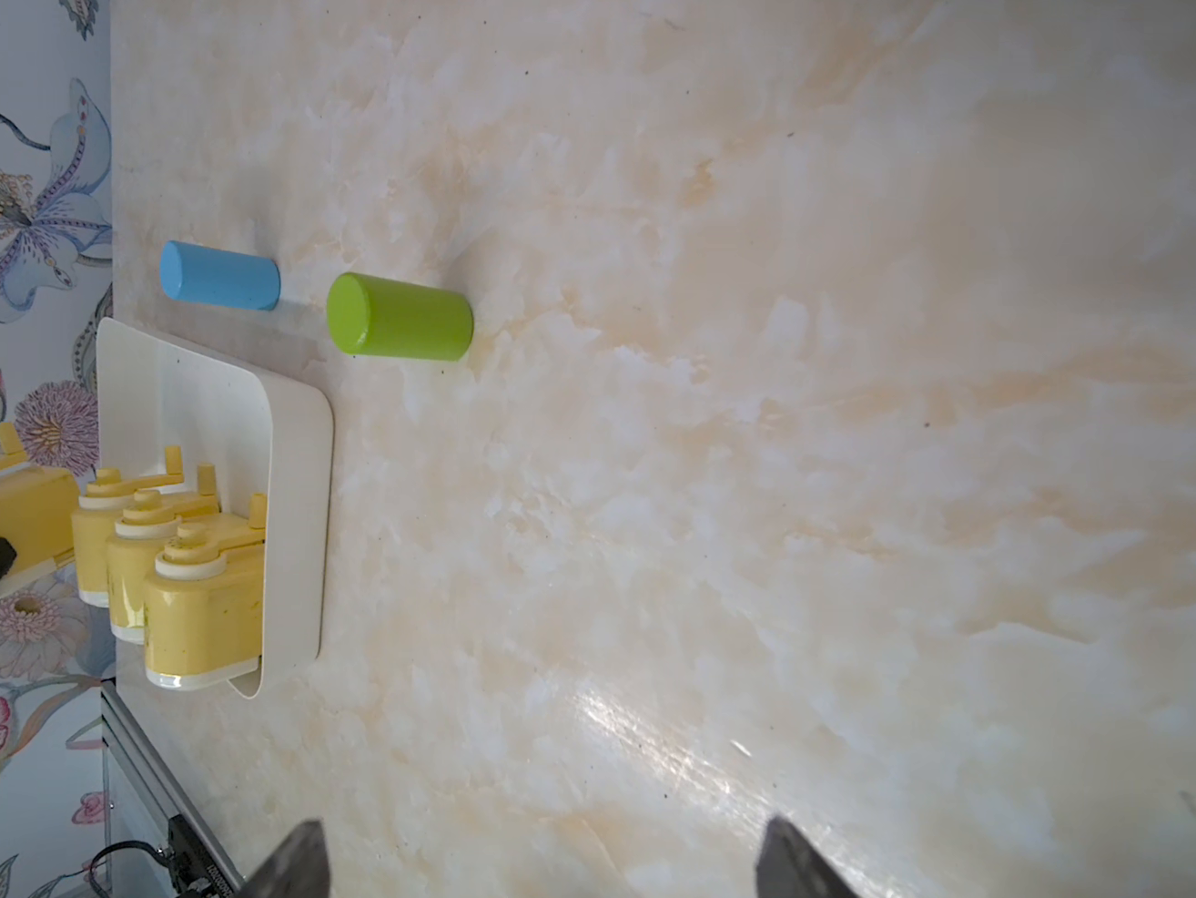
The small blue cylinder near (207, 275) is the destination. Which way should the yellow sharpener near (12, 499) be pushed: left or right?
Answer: Right.
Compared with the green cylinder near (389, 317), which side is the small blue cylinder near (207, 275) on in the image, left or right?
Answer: Left.
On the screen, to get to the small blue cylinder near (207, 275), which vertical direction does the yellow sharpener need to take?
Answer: Up.
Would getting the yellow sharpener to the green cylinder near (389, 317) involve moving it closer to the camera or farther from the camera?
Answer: Closer.
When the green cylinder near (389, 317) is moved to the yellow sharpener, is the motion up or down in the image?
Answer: Down.
